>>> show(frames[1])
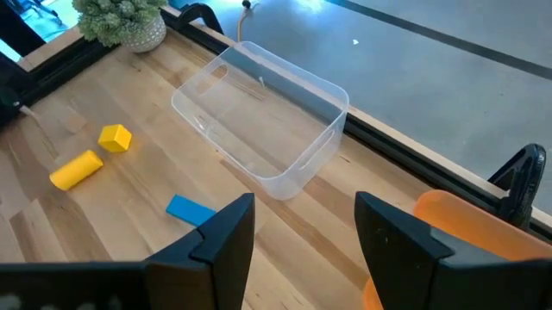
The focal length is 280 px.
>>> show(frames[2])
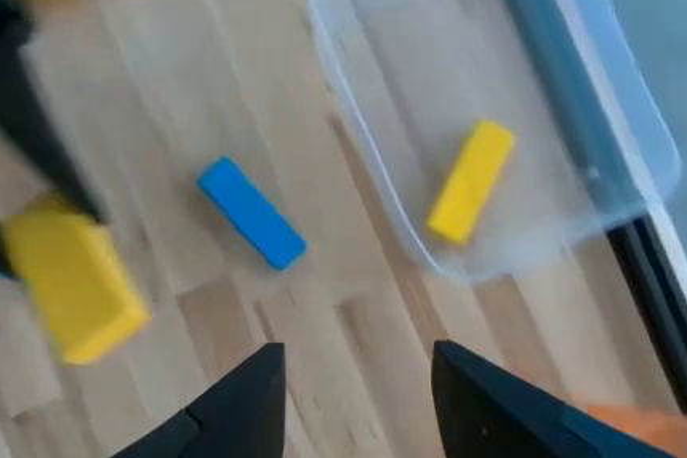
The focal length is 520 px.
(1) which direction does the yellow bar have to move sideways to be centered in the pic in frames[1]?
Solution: right
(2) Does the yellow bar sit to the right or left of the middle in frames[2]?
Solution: right
